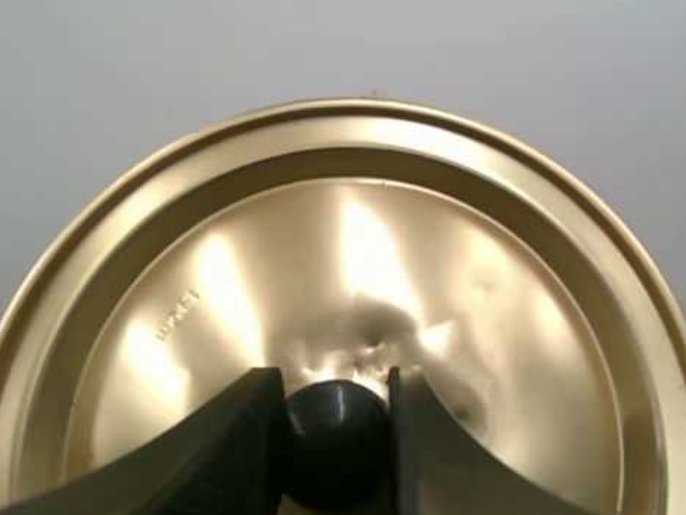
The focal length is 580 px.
[request] Is the point at (633, 194) more remote from the camera than the point at (282, 25)?
[reply] Yep
[request] the depth at the point at (462, 87)? (in centimeters) Number only.
[reply] 40
[request] camera to the point at (15, 46) distance pls
(in centimeters) Number only.
[reply] 37
[request] Could you estimate how far the point at (524, 92) is from the camera? (in centimeters) Number only.
[reply] 41
[request] How far does the point at (524, 18) lie from the point of view of this shot? (in centimeters) Number only.
[reply] 39
[request] What's the distance between the point at (282, 25) and the point at (524, 18)? (in centimeters) Number only.
[reply] 17
